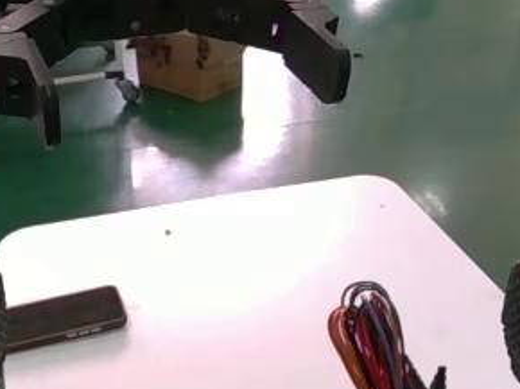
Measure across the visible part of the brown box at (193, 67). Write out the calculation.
Real span ≈ 44.9 cm
Endpoints: (136, 54), (241, 78)
Span in the image = √((241 − 136)² + (78 − 54)²) = 108 px
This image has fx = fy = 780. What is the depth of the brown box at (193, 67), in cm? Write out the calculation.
Depth = focal length × real span / span in the image = 780 × 44.9 / 108 = 324.3 cm
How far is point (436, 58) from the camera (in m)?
3.609
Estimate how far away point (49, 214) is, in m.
2.498
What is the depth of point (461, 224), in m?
2.439
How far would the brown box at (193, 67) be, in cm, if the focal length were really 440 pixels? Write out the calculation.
Depth = focal length × real span / span in the image = 440 × 44.9 / 108 = 182.9 cm
